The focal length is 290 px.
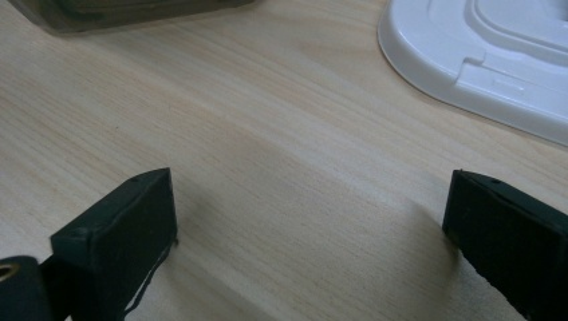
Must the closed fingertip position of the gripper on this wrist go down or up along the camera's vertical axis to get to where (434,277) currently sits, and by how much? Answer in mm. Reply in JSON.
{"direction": "down", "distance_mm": 31}

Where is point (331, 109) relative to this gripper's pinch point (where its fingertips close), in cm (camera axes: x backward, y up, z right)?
(-1.0, 2.8, 1.1)

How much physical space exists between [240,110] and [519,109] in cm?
11.1

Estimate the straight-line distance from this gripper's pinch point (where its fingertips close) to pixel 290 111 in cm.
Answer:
2.9

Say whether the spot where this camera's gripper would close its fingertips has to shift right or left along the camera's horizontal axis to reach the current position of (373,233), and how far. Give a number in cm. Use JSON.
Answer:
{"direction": "right", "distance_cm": 2.1}

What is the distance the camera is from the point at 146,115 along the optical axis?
0.119 meters

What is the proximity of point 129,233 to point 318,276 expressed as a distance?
0.186ft

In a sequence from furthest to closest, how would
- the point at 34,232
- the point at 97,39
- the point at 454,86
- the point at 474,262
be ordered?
the point at 97,39, the point at 454,86, the point at 34,232, the point at 474,262

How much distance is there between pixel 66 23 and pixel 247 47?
9.0 cm

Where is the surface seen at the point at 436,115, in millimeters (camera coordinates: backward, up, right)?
(-121, 19, 64)

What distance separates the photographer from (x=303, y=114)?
12.0cm

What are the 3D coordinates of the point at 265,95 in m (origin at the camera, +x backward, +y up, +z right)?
(-0.125, 0.028, -0.007)

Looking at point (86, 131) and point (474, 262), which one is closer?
point (474, 262)

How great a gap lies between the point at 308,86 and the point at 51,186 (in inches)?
4.19

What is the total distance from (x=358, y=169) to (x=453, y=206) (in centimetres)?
3.5

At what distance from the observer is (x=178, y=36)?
0.142m

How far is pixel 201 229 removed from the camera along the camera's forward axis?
3.85 inches

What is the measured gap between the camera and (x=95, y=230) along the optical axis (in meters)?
0.054

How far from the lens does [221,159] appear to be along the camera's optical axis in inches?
4.34

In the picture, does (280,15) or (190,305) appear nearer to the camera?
(190,305)

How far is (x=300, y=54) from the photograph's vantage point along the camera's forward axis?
0.137m

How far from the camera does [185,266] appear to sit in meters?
0.092

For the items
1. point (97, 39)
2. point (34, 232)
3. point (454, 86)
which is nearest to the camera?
point (34, 232)

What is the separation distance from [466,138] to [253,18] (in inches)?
4.50

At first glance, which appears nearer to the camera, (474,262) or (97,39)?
(474,262)

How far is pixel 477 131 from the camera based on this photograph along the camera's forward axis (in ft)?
0.386

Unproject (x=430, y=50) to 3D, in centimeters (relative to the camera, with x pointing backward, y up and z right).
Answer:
(-12.2, 4.6, 6.2)
